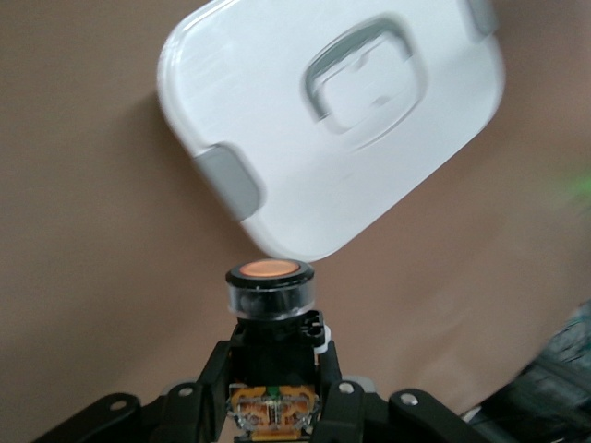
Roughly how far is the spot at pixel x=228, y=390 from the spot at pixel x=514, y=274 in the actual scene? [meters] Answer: 0.716 m
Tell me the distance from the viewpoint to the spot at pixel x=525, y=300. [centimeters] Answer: 72.9 cm
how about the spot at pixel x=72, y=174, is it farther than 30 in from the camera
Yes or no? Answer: No
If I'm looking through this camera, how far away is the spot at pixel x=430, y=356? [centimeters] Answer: 65.2 cm
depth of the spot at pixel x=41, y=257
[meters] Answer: 0.387 m
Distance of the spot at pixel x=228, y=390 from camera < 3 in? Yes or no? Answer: No
